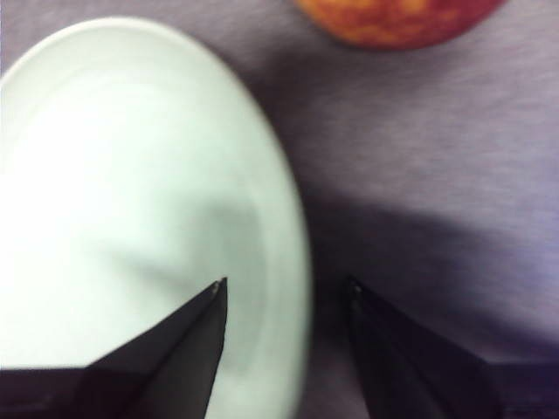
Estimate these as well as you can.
Question: To put the apple at (x=373, y=24) dead centre, is aiming the camera a bit more to the right the correct fix?
Answer: Yes

Question: If a spotlight crossed the photo starting at the right edge, would it light the plate at (x=148, y=189) before or after lighting the centre?
Answer: After

Question: If the photo were rotated 180 degrees, which side would the plate at (x=148, y=189) end up on, left or right?
Answer: Right

